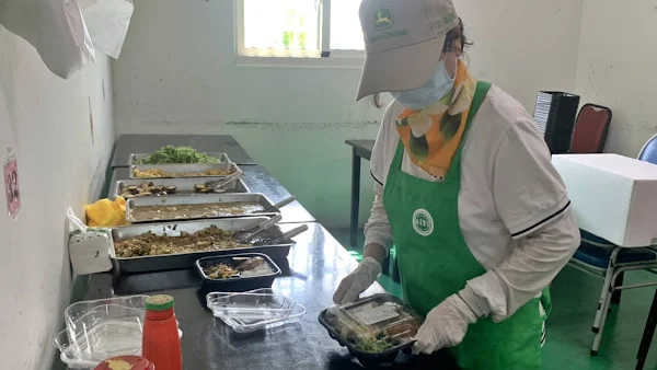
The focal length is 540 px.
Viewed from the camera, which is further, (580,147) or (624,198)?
(580,147)

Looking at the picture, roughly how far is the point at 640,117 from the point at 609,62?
52 cm

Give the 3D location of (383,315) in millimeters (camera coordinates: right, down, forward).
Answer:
(124, 292, 1214)

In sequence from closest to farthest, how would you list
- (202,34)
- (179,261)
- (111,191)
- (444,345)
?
(444,345)
(179,261)
(111,191)
(202,34)

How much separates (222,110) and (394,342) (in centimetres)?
293

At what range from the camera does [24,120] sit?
1020 mm

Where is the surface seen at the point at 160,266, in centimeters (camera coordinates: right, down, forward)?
(-47, 23, 152)

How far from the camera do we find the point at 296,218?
6.57 feet

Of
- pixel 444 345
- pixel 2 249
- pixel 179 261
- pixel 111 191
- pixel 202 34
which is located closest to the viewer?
pixel 2 249

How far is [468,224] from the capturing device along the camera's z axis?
1.19 metres

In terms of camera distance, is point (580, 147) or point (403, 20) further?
point (580, 147)

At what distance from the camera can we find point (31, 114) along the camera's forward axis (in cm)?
108

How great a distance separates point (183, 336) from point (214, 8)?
288 cm

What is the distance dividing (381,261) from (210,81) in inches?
102

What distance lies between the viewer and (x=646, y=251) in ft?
8.90

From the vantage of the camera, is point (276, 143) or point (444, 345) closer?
point (444, 345)

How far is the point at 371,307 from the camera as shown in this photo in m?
1.26

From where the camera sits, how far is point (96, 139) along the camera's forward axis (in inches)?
91.0

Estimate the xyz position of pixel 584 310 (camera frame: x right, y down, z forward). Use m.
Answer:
(1.49, 0.73, 3.16)

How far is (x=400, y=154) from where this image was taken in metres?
1.38

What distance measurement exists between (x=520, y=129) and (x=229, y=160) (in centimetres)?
198

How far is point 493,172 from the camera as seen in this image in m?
1.16

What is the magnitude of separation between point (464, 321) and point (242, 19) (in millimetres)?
3084
